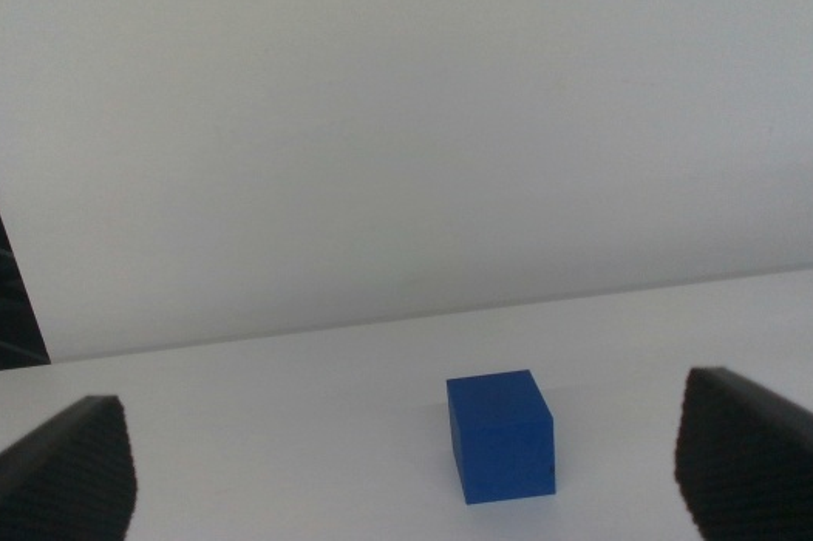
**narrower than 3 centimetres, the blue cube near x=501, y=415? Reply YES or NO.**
NO

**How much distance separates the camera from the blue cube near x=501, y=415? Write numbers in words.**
Thirty-seven centimetres

